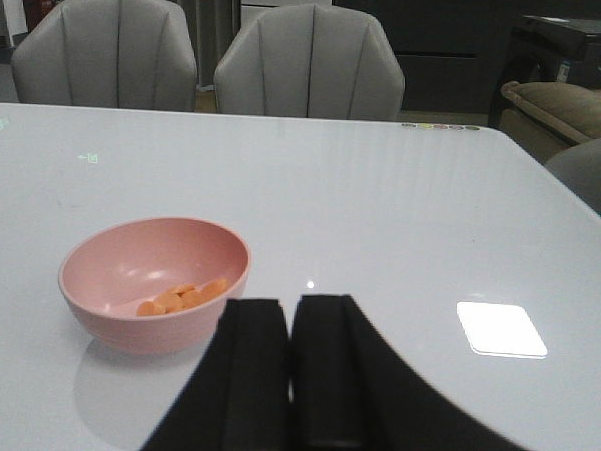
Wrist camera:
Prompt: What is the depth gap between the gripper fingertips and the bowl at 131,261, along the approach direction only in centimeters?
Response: That'd be 23.7 centimeters.

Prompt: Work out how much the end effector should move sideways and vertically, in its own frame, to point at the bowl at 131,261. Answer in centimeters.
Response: Move the gripper 11.6 centimeters to the left and 10.5 centimeters down.

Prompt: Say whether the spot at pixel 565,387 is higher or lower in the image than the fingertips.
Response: The spot at pixel 565,387 is lower in the image.

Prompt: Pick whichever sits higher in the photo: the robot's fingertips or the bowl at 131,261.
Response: In the photo, the bowl at 131,261 appears higher than the robot's fingertips.

